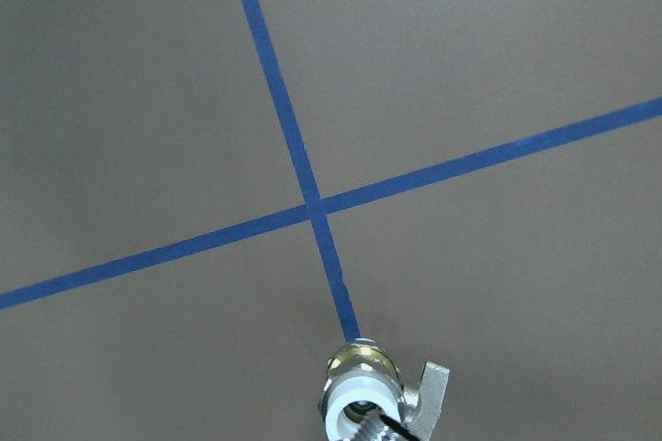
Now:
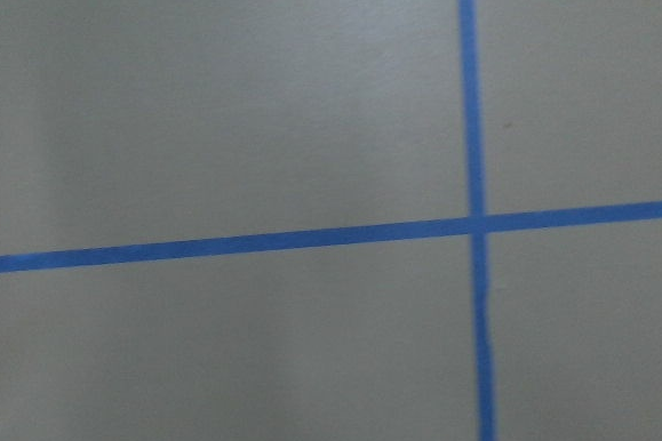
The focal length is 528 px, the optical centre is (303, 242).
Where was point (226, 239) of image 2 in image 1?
out of view
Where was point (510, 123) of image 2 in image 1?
out of view
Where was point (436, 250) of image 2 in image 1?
out of view
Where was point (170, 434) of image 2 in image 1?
out of view
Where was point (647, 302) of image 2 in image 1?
out of view
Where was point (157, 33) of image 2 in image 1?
out of view
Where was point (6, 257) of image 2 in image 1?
[537, 137]
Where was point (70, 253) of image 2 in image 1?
[605, 117]
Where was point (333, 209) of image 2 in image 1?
out of view
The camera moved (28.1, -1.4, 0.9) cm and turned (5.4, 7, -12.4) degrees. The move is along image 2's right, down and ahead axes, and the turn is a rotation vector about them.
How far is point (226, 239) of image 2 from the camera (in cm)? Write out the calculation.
In image 1: out of view, so can't triangulate
Depth by eye ≈ 31.4 cm
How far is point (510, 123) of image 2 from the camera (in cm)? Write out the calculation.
In image 1: out of view, so can't triangulate
Depth by eye ≈ 31.5 cm
